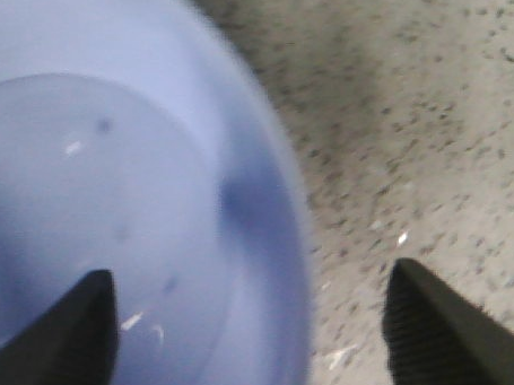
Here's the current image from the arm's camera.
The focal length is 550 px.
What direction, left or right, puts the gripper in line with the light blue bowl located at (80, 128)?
left
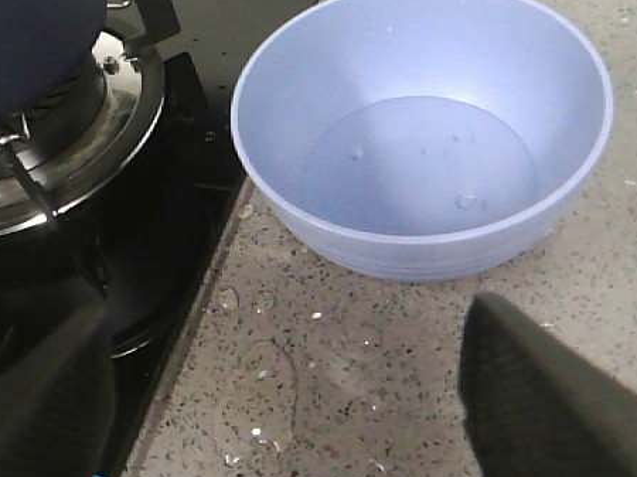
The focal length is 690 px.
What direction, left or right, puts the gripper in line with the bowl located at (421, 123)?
right
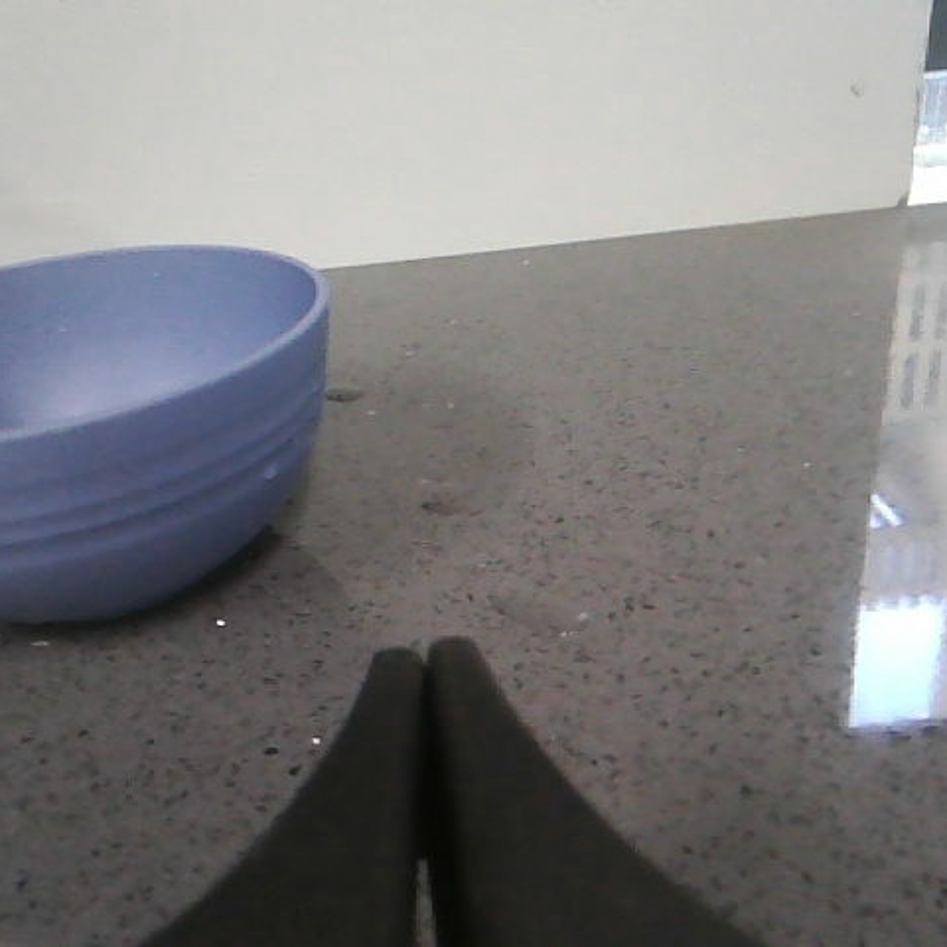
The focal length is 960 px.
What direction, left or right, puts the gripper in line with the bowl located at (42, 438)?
left
